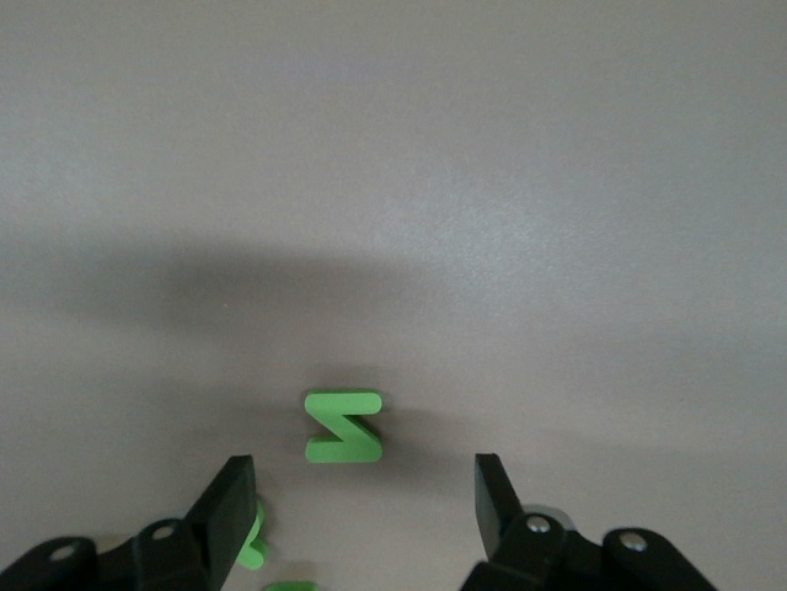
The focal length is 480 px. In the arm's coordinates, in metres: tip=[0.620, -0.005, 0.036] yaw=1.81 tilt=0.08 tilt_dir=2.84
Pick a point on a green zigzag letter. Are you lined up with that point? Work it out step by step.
Green zigzag letter: pixel (343, 426)
Going straight down, the gripper lands at: (366, 437)
Gap right in the image ≈ -0.009 m
Gap up in the image ≈ 0.004 m
Image right, in the arm's axes = (cos(yaw), sin(yaw)) = (cos(1.81), sin(1.81)) = (-0.237, 0.972)
Image up, in the arm's axes = (-sin(yaw), cos(yaw)) = (-0.972, -0.237)
Move = gap right · image right + gap up · image up = -0.009 · (-0.237, 0.972) + 0.004 · (-0.972, -0.237) = (-0.002, -0.010) m
New position = tip + move = (0.620, -0.005) + (-0.002, -0.010) = (0.618, -0.015) m
Length of the move = √((-0.002)² + (-0.010)²) = 0.010 m
Lined up (within 0.02 m)? 0.010 < 0.02, so yes
